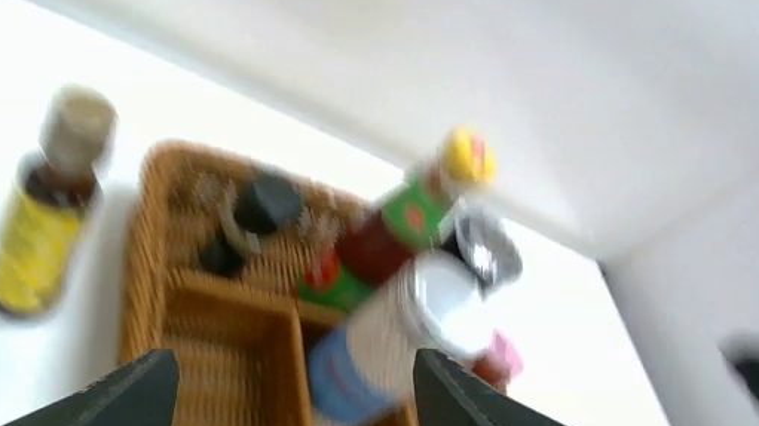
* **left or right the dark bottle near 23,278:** left
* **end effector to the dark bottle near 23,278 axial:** 12.2 centimeters
